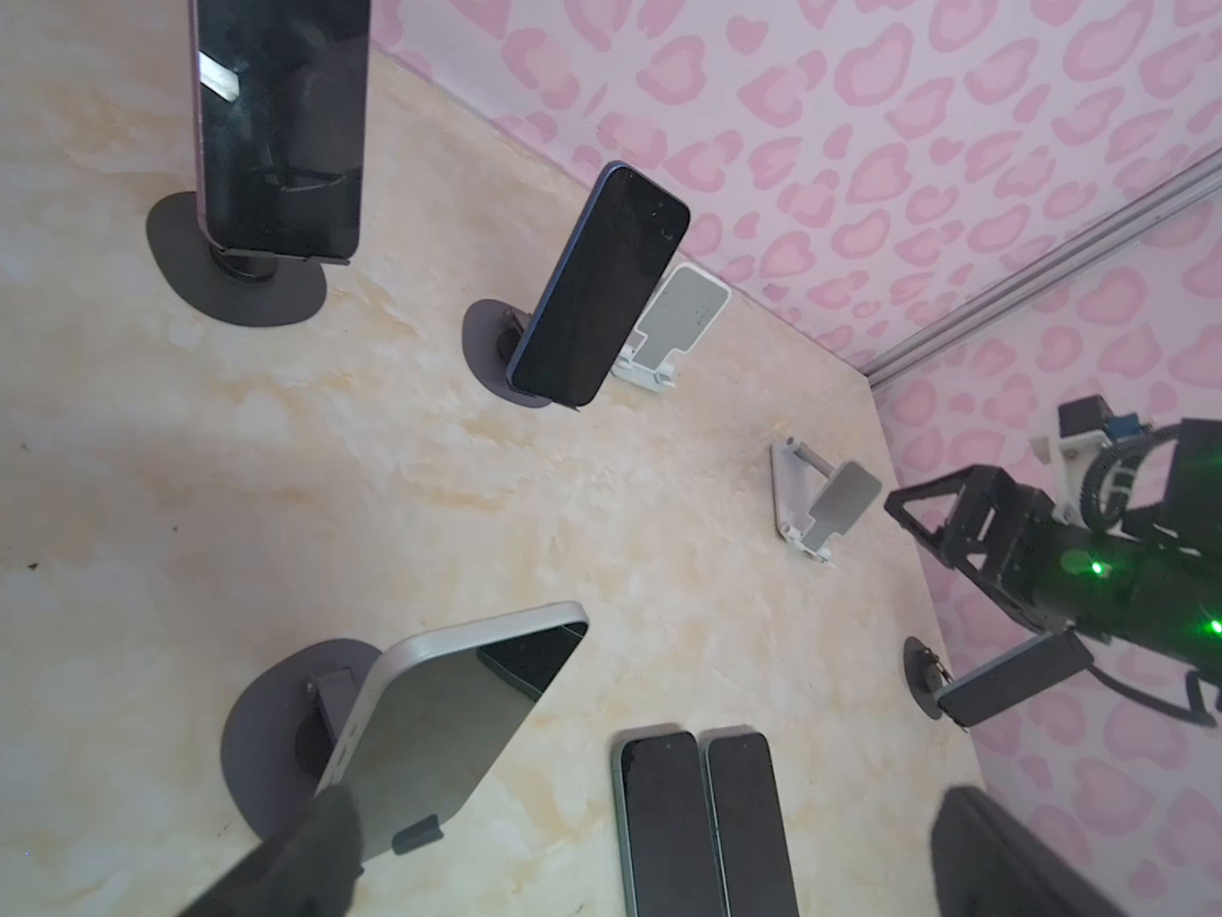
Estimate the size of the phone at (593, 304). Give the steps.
True size ~ 14.4 cm
Edges: (548, 398), (652, 182)
Size in pixels = sqrt((652 - 548)**2 + (398 - 182)**2) = 240 px
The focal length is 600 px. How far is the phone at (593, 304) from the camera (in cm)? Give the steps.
Depth = focal length * true size / size in pixels = 600 * 14.4 / 240 = 36.0 cm
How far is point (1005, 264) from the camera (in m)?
0.807
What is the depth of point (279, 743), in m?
0.268
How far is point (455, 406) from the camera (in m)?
0.400
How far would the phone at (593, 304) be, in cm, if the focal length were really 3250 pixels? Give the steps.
Depth = focal length * true size / size in pixels = 3250 * 14.4 / 240 = 195.0 cm
